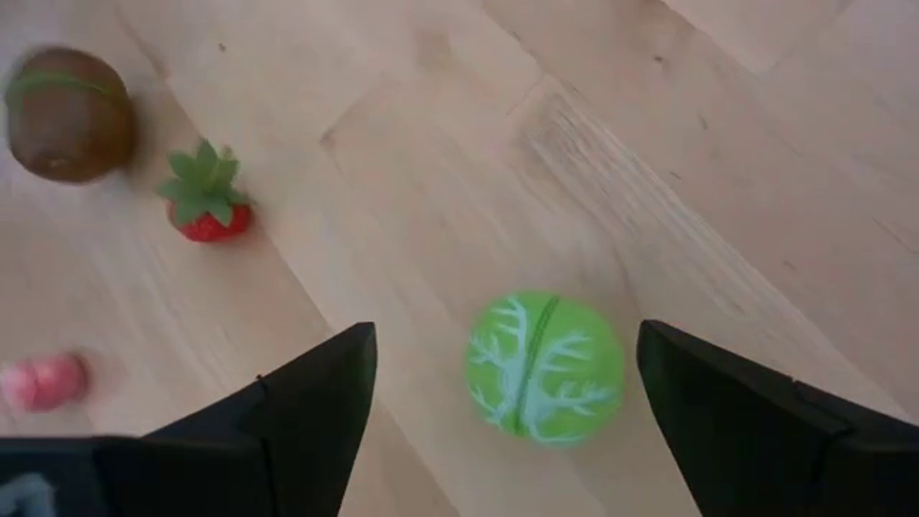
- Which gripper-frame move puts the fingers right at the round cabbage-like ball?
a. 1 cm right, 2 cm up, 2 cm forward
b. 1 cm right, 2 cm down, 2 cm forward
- b. 1 cm right, 2 cm down, 2 cm forward
